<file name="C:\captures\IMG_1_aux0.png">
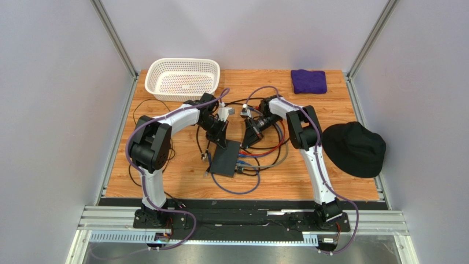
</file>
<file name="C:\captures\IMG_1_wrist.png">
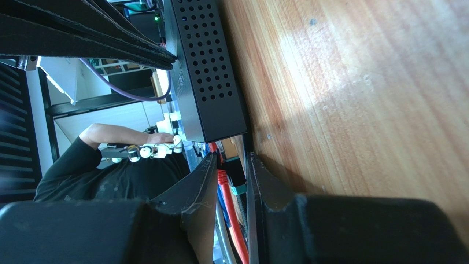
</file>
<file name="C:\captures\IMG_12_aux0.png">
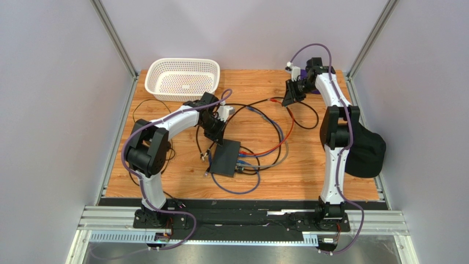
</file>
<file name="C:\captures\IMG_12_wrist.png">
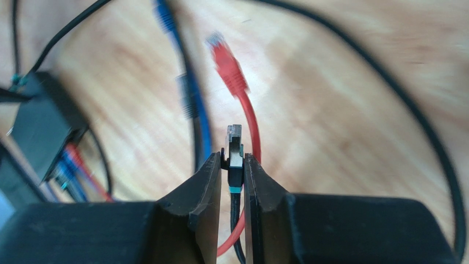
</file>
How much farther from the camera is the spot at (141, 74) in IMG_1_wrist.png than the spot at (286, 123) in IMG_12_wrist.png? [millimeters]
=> 4909
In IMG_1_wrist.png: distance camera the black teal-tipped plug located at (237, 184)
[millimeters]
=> 143
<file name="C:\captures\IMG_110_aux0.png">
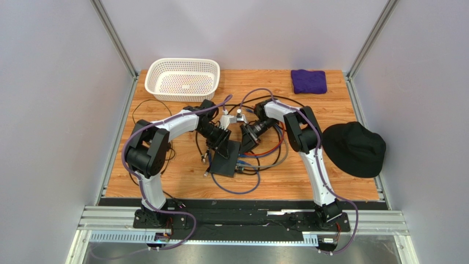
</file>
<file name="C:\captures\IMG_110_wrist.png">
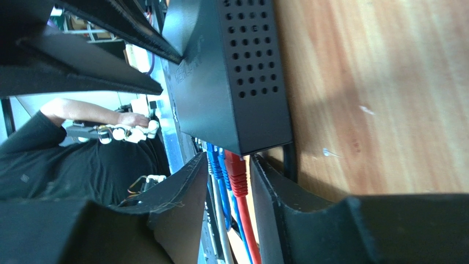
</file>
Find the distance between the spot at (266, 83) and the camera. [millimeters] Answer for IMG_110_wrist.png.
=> 96
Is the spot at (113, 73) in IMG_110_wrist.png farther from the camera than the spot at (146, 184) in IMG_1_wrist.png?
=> No
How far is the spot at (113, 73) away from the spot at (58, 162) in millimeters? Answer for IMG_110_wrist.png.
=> 913
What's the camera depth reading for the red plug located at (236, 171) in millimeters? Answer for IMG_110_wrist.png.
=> 136
